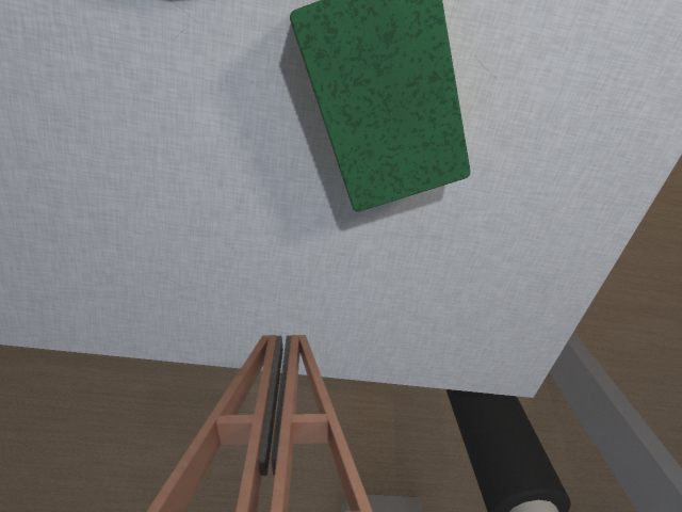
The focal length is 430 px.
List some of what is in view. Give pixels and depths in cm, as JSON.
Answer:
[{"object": "sponge", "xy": [385, 94], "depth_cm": 21.8}]

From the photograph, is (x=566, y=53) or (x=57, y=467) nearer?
(x=566, y=53)

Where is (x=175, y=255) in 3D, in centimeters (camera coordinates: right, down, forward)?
(-11.8, 0.0, 30.4)

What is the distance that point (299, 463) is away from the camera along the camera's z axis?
5.683 ft

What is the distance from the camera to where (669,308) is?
4.640 feet

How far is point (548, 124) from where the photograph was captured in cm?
27.0

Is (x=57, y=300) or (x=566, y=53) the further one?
(x=57, y=300)

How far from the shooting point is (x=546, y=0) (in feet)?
0.77

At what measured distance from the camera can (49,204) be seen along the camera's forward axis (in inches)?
11.00

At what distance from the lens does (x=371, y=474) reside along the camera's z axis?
1.80m

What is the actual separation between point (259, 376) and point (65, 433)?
0.77m

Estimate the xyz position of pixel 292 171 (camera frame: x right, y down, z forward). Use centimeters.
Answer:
(-3.2, -5.5, 27.7)

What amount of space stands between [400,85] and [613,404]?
4.138 feet

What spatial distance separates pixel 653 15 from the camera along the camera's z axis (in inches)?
9.52

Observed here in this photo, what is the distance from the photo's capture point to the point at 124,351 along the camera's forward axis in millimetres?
347

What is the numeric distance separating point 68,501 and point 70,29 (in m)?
2.17

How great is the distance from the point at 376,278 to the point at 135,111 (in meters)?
0.20

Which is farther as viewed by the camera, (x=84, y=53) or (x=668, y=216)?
(x=668, y=216)
